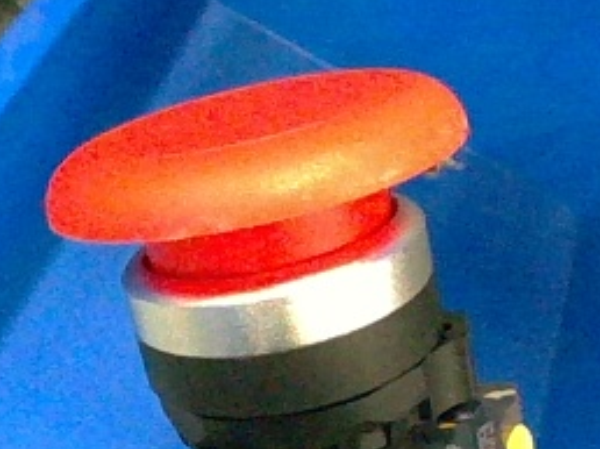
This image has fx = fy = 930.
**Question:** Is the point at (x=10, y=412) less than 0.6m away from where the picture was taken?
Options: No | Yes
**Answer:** Yes

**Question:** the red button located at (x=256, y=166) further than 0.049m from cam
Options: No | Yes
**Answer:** Yes

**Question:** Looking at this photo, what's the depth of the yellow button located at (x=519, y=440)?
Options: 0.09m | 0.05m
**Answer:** 0.09m

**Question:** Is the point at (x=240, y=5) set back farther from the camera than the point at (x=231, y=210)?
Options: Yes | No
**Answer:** Yes

